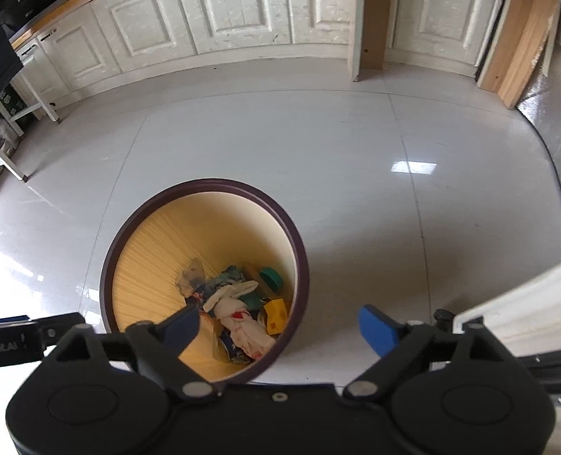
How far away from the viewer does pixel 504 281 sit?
0.474m

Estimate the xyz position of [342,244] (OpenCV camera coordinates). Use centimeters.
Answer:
(12.5, 3.5, 55.9)

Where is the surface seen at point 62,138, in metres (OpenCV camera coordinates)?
(-0.936, -0.394, 0.897)

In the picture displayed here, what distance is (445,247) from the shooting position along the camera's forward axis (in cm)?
52.8

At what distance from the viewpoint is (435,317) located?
446 millimetres

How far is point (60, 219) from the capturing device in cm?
68.6

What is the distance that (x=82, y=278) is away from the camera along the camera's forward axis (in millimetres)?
587

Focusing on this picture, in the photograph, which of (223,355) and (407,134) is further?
(407,134)

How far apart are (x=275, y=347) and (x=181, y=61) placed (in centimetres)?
107.8

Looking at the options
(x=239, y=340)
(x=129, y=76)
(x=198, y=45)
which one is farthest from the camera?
(x=129, y=76)

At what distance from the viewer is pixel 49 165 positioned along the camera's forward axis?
0.827 m

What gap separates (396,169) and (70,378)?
693 mm

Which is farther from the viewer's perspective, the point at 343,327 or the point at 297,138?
the point at 297,138

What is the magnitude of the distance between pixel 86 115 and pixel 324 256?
1137 mm

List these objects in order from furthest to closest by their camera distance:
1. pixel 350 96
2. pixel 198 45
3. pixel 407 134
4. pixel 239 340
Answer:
pixel 198 45
pixel 350 96
pixel 407 134
pixel 239 340

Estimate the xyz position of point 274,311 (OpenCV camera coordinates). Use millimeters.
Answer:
(-9, 130, 423)

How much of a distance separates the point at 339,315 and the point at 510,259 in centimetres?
43.8

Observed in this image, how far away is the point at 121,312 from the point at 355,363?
39.2cm

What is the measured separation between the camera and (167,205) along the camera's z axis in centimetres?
34.9

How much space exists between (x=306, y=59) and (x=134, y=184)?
2.381 feet

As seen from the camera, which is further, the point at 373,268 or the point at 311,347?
the point at 373,268

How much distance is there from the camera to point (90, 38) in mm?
730

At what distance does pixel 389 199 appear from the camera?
595 millimetres
